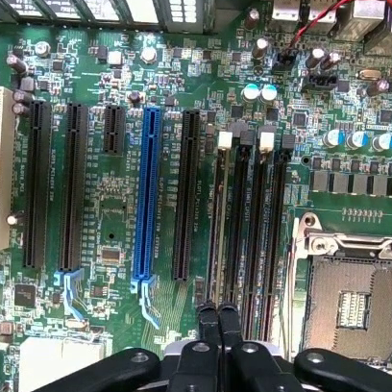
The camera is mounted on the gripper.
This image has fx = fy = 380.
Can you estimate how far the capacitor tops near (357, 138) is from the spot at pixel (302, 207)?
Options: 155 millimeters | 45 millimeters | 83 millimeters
45 millimeters
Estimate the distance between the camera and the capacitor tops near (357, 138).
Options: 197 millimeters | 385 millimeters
197 millimeters
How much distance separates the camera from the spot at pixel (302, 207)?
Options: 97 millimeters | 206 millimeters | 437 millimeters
206 millimeters
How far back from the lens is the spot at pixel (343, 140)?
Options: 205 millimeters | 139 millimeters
205 millimeters
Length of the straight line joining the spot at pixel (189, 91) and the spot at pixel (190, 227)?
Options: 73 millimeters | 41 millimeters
73 millimeters
